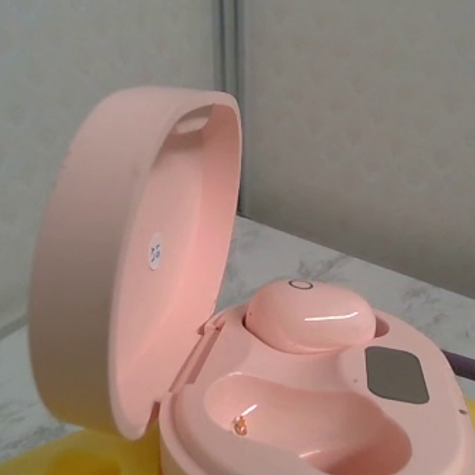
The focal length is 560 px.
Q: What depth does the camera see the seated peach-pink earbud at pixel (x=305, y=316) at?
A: It's roughly 8.9 cm from the lens.
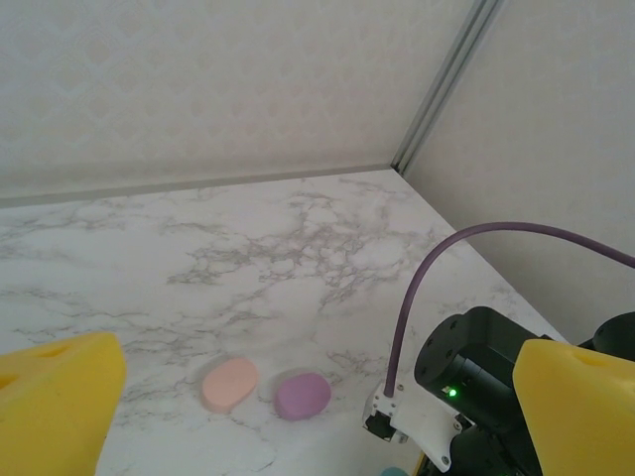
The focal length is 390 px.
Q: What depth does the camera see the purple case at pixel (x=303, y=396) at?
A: It's roughly 40.1 cm from the lens.
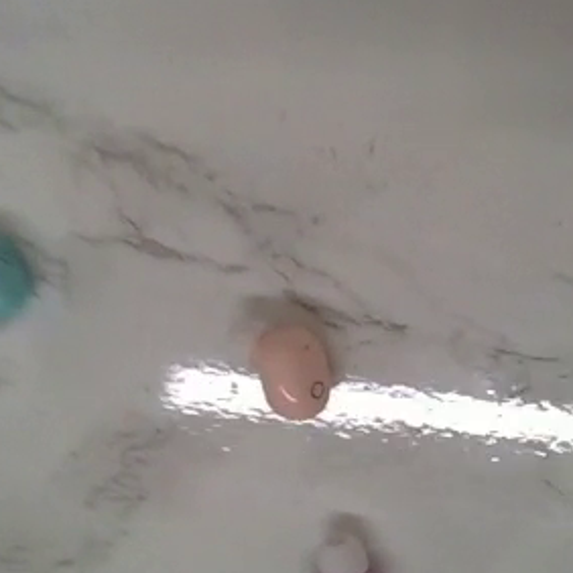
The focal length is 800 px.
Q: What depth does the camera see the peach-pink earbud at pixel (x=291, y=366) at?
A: It's roughly 17.8 cm from the lens.
